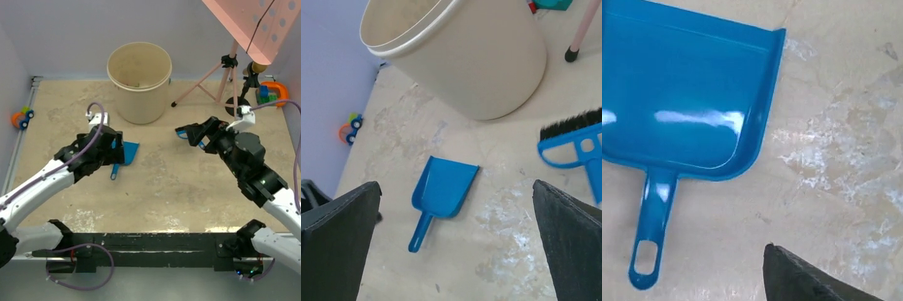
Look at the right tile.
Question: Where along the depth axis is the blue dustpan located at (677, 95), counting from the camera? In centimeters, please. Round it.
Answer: 28 centimeters

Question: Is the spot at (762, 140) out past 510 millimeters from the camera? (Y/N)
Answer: N

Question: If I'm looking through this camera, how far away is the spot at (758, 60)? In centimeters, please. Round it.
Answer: 30 centimeters

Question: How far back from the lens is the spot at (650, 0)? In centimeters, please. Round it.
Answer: 28 centimeters

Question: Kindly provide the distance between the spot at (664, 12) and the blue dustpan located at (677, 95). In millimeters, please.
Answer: 56 millimeters

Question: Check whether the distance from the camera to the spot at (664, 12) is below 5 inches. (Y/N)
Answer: N

